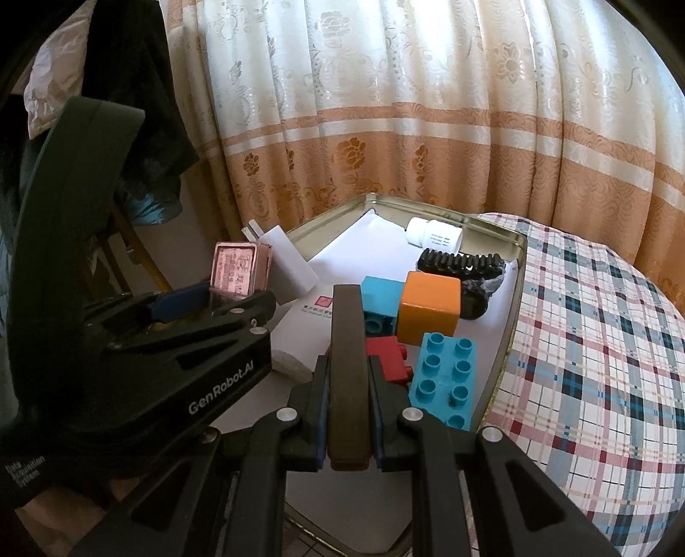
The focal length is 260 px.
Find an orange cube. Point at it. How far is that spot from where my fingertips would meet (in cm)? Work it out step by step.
Where the fingertips would meet: at (347, 367), depth ≈ 12.9 cm
Orange cube: at (431, 298), depth ≈ 16.3 cm
Forward = object depth - fingertip depth = 16.3 - 12.9 = 3.4 cm
Right of the fingertips ≈ 5.4 cm
Down from the fingertips ≈ -3.4 cm
Total distance = √(forward² + right² + down²) = √(3.4² + 5.4² + (-3.4)²) = 7.2 cm
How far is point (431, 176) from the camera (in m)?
0.48
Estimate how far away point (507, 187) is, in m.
0.38
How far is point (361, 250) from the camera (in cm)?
27.7
